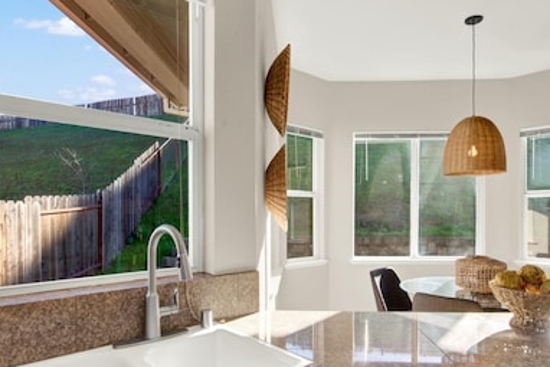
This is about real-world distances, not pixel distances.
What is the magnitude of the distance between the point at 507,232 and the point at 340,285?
74.9 inches

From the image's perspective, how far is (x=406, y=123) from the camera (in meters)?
4.55

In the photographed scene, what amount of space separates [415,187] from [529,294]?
332 cm

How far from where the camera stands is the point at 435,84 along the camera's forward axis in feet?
14.9

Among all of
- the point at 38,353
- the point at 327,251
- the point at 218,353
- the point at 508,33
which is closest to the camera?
the point at 38,353

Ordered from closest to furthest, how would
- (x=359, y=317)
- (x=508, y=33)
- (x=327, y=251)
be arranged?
(x=359, y=317), (x=508, y=33), (x=327, y=251)

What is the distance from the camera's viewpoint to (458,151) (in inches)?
115

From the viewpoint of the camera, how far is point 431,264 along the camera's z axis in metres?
4.41

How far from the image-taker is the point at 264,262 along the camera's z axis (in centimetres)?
198

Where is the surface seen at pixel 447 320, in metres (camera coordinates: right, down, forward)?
(0.68, 0.54, 1.53)

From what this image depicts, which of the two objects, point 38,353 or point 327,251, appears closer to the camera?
point 38,353

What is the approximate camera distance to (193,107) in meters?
1.66

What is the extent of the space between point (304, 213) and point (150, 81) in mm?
2981

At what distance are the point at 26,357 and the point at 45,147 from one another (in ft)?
2.07

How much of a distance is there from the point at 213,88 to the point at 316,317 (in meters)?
1.00

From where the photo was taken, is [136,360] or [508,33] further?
[508,33]

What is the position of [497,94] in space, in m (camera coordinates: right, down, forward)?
(2.44, -0.96, 4.47)

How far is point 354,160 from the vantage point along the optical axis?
15.0 ft

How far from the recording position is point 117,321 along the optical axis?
1.21m

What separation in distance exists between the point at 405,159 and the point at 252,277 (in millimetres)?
3415

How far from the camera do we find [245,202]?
1686 mm

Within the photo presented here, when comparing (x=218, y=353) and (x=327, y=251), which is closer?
(x=218, y=353)

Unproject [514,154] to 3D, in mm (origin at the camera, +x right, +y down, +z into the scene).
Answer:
(2596, -294, 4357)
